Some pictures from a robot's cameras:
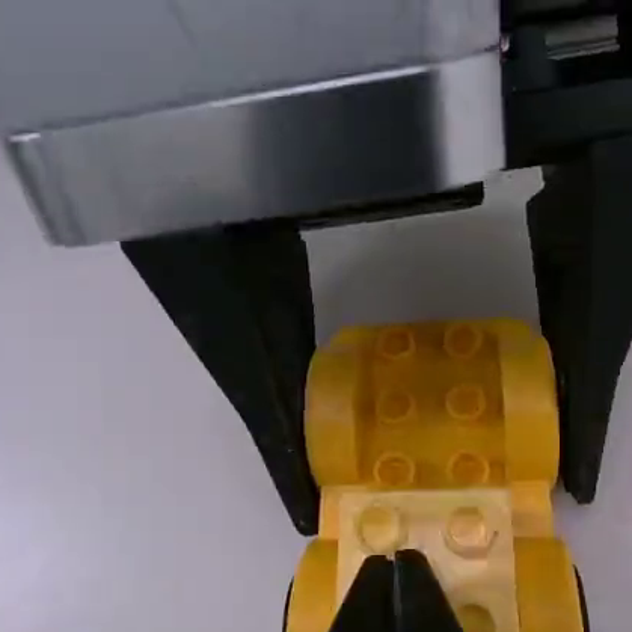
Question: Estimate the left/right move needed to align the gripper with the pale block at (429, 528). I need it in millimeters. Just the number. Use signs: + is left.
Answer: -6

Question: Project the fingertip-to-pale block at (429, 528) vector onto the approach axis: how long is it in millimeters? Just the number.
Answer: 13

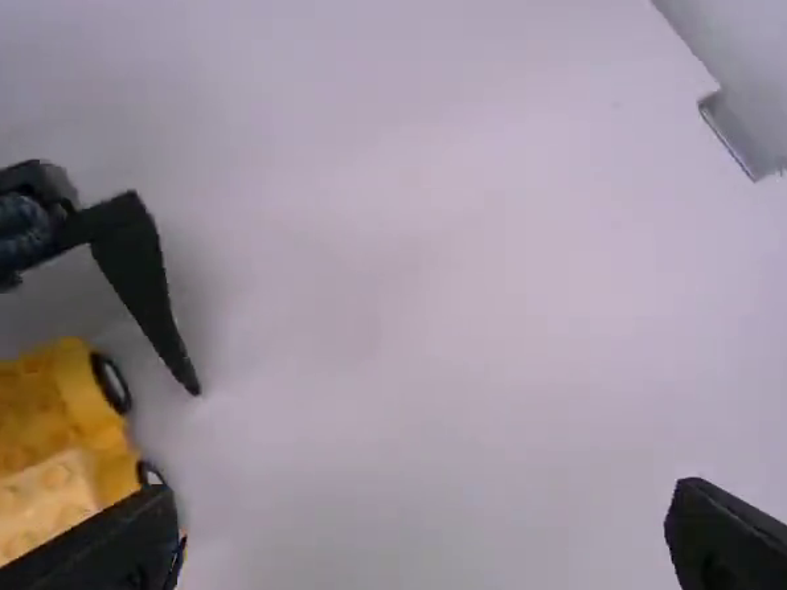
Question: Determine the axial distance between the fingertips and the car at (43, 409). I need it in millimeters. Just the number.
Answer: 89

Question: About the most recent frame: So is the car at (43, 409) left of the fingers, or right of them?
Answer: left

